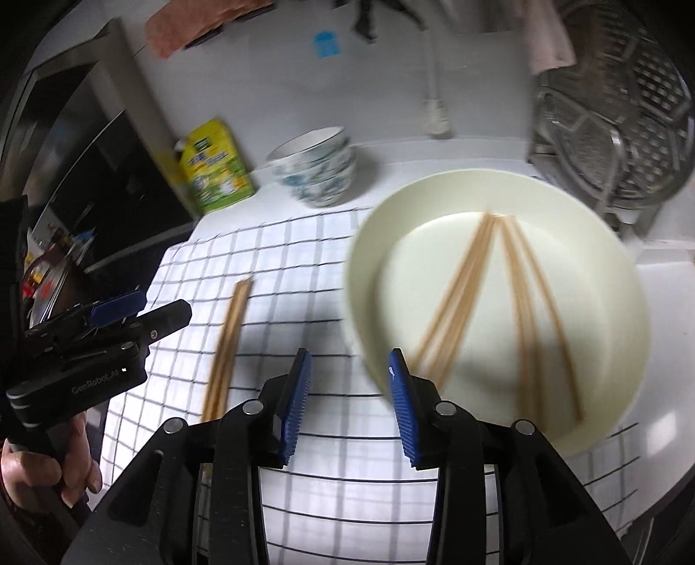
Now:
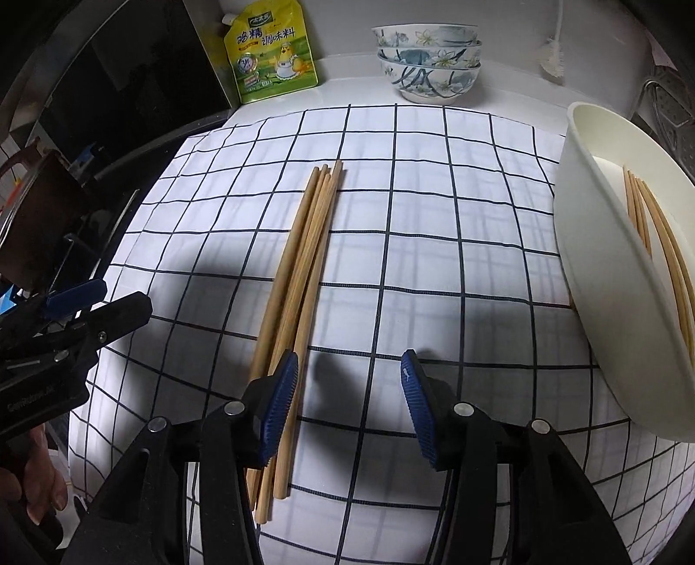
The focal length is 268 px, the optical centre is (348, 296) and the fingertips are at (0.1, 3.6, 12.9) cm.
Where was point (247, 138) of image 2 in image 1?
[203, 254]
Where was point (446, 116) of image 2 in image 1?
[322, 221]
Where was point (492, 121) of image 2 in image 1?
[356, 215]
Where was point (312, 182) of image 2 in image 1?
[234, 293]
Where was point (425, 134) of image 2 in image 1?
[305, 242]
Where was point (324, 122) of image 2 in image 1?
[246, 241]
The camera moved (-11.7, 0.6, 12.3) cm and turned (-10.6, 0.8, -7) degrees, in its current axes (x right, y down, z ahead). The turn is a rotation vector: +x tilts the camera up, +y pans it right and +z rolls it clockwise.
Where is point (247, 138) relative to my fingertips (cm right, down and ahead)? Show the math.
Same point in image 1: (203, 254)
Lens distortion: too large to triangulate
Estimated depth ≈ 23.5 cm
Right of the camera ≈ -10.8 cm
Down from the camera ≈ -16.9 cm
From the fingertips = (right, down, depth) − fingertips = (-10.8, -16.9, 23.5) − (0.1, 3.6, 12.9) = (-10.9, -20.5, 10.6) cm
Is that point where the fingertips would close? no
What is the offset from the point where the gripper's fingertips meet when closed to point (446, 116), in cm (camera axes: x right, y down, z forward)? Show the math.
Same point in image 1: (322, 221)
Lens distortion: too large to triangulate
Estimated depth ≈ 19.9 cm
Right of the camera ≈ 9.3 cm
Down from the camera ≈ -17.1 cm
From the fingertips = (right, down, depth) − fingertips = (9.3, -17.1, 19.9) − (0.1, 3.6, 12.9) = (9.2, -20.7, 7.0) cm
Is that point where the fingertips would close? no
